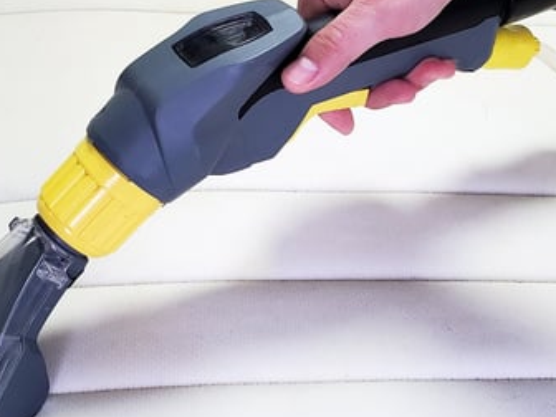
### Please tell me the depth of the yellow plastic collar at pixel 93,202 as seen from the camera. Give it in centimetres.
That's 77.4 centimetres.

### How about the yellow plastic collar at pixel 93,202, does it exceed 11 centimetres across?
no

